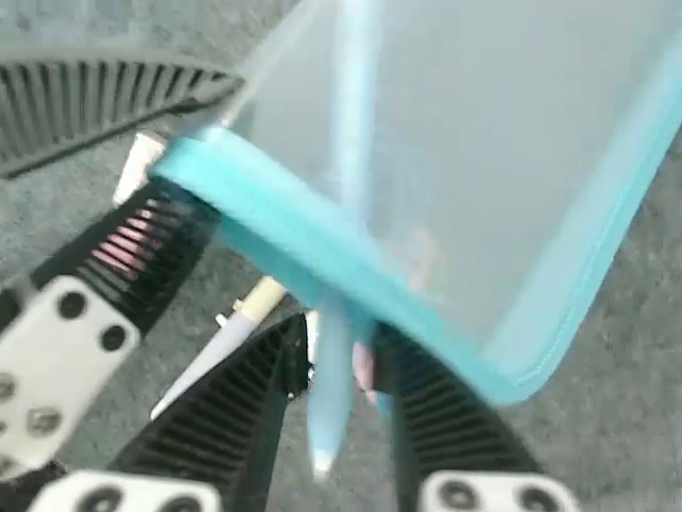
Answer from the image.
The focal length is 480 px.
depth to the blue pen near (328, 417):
15 centimetres
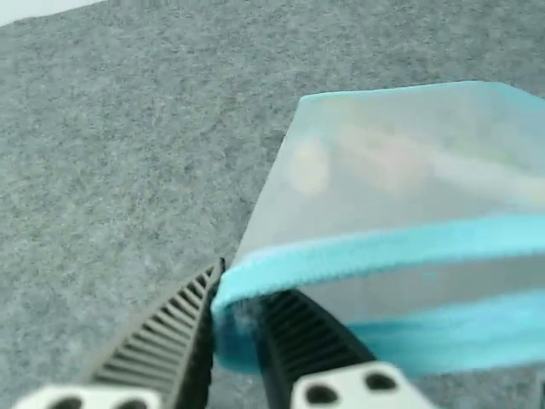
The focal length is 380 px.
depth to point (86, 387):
7 centimetres
